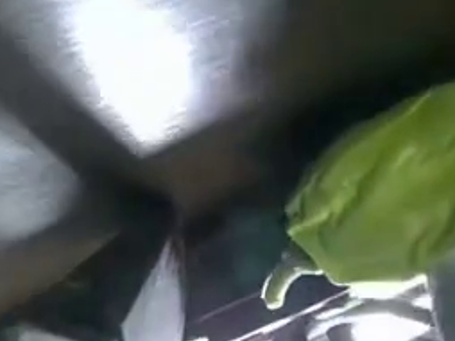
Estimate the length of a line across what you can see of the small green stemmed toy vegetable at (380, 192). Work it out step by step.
Physical size ≈ 2.2 cm
Opposite edges: (339, 142), (437, 260)
Size in pixels = √((437 - 339)² + (260 - 142)²) = 153 px
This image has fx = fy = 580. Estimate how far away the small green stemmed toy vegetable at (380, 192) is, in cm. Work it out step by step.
Depth = focal length × physical size / size in pixels = 580 × 2.2 / 153 = 8.3 cm
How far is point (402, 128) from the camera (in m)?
0.080
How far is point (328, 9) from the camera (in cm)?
6.6
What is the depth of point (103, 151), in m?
0.074
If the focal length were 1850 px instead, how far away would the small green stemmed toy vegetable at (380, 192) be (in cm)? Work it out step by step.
Depth = focal length × physical size / size in pixels = 1850 × 2.2 / 153 = 26.6 cm
